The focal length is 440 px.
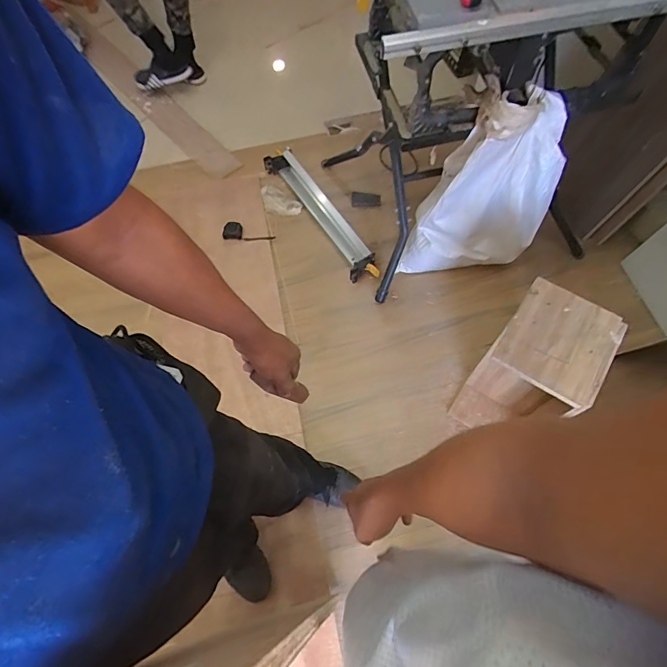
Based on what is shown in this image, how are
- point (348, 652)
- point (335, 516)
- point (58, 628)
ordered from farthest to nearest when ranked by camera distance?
1. point (335, 516)
2. point (348, 652)
3. point (58, 628)

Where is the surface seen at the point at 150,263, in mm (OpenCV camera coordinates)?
(-172, -66, 412)

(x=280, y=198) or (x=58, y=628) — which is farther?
(x=280, y=198)

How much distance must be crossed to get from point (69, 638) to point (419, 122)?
1.089 m

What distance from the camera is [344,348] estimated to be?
4.837 ft

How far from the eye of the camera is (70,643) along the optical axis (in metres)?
0.266

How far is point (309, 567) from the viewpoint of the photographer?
1185mm

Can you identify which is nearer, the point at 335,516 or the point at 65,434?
the point at 65,434

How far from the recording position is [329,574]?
1.172 meters

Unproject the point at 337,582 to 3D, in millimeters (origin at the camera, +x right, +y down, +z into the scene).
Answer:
(10, 658, 1156)

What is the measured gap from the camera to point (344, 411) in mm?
1382

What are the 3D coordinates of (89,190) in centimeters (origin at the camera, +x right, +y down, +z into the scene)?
(-16.1, -9.4, 28.8)

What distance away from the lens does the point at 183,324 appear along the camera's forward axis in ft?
4.413

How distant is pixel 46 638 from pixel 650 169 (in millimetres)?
1706

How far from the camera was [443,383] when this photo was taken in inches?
55.02

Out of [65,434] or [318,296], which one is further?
[318,296]

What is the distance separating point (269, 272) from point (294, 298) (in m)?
0.144

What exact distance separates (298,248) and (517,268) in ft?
2.643

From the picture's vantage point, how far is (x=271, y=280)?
5.222 feet

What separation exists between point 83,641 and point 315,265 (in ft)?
4.517

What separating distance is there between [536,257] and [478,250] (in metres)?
0.337

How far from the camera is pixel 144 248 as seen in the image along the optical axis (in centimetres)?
40.3

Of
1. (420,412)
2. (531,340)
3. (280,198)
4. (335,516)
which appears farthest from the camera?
(280,198)
